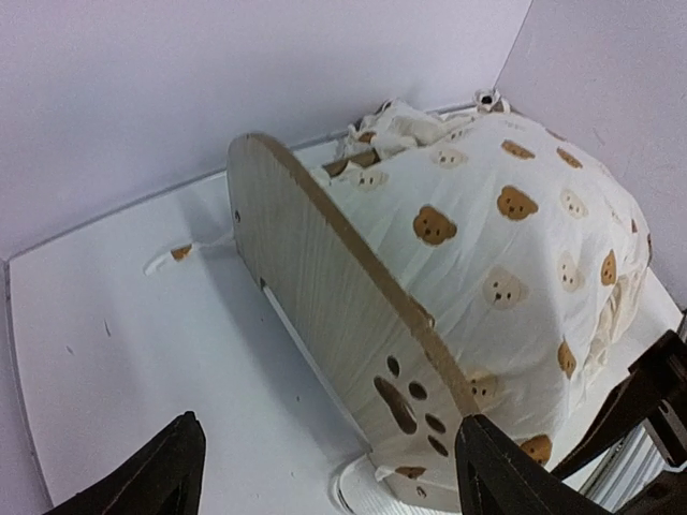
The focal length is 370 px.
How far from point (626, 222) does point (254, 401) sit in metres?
0.499

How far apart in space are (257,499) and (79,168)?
49.3 cm

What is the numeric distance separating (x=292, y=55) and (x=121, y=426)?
1.828 ft

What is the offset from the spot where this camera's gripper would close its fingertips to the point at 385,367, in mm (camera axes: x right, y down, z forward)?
(34, 22, 135)

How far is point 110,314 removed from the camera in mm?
425

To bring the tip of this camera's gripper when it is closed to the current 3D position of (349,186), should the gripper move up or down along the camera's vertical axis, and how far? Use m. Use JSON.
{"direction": "up", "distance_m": 0.117}

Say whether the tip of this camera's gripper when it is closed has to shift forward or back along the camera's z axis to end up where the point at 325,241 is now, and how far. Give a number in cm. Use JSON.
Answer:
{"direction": "forward", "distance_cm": 13.7}

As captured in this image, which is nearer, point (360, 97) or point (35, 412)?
point (35, 412)

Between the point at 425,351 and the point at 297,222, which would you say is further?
the point at 297,222

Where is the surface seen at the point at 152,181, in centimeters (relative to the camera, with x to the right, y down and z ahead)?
(-29.3, -11.4, 53.9)

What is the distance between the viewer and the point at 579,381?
261mm

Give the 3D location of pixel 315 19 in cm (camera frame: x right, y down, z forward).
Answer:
(-2.7, -34.1, 46.4)

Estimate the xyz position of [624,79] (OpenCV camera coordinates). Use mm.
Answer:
(618, -366, 547)

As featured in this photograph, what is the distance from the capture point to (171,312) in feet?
1.444

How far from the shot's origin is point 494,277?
0.932ft

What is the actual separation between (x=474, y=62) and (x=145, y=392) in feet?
2.954

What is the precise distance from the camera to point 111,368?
15.22 inches

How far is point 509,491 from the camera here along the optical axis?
0.194 ft

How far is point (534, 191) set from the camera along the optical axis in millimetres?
314

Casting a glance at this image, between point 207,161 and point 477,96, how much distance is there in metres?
0.702

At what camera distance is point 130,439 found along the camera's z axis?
0.344 metres

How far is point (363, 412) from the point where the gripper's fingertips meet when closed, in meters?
0.239

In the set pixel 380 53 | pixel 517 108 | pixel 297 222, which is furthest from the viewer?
pixel 517 108

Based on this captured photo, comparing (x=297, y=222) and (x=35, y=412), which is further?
(x=35, y=412)

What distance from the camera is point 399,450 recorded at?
0.274 metres

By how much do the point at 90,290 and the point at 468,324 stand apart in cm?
48.0

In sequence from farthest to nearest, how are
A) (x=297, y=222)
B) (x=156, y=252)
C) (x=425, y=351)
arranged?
(x=156, y=252) → (x=297, y=222) → (x=425, y=351)
